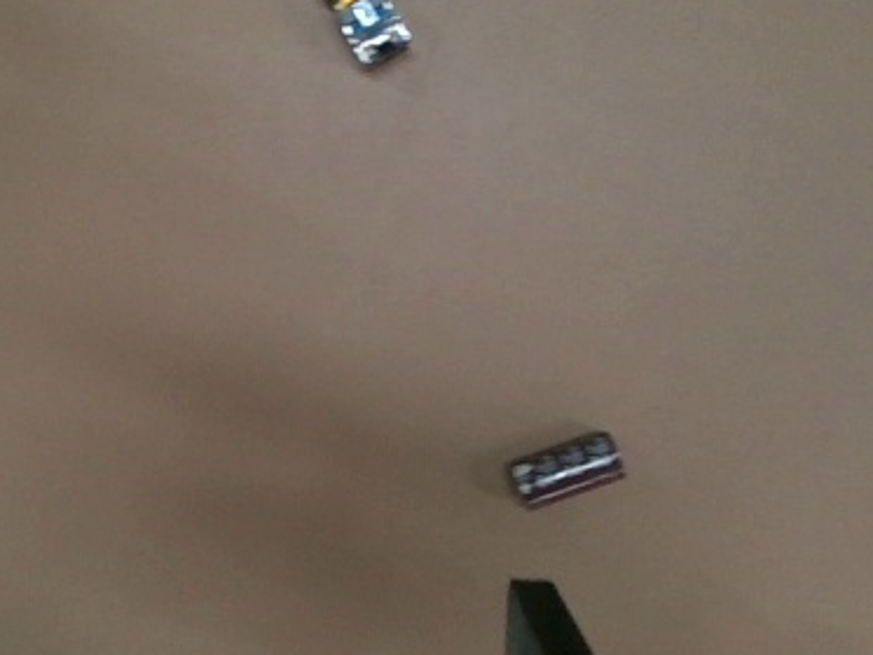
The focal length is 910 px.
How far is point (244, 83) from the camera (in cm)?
55.4
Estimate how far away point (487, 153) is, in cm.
54.4
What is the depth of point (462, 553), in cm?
56.4
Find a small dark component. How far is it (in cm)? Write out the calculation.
Position in the image: (576, 466)
Edge pixels: (513, 488), (619, 450)
Span in the image = sqrt((619 - 513)^2 + (488 - 450)^2) = 113 px
Actual span: about 6.5 cm
Depth = focal length * actual span / span in the image = 910 * 6.5 / 113 = 52.3 cm
